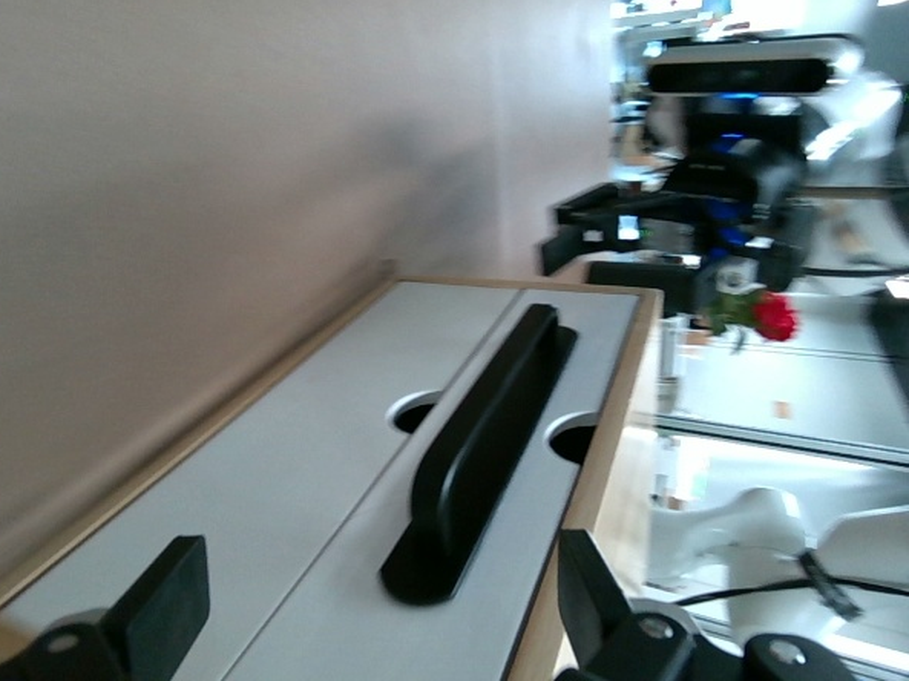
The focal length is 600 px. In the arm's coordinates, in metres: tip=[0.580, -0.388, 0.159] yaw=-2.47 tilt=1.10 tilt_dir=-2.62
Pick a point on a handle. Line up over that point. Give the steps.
Handle: at (488, 436)
Where the gripper would land: (44, 442)
Offset right in the picture ≈ 0.103 m
Offset up in the picture ≈ -0.010 m
Picture right, in the arm's axes = (cos(yaw), sin(yaw)) = (cos(-2.47), sin(-2.47)) = (-0.783, -0.622)
Picture up, in the arm's axes = (-sin(yaw), cos(yaw)) = (0.622, -0.783)
Move = offset right × picture right + offset up × picture up = 0.103 × (-0.783, -0.622) + (-0.010) × (0.622, -0.783) = (-0.087, -0.056) m
New position = tip + move = (0.580, -0.388) + (-0.087, -0.056) = (0.493, -0.444) m
Distance to move = √((-0.087)² + (-0.056)²) = 0.103 m
Already lined up (within 0.02 m)? 0.103 ≥ 0.02, so no
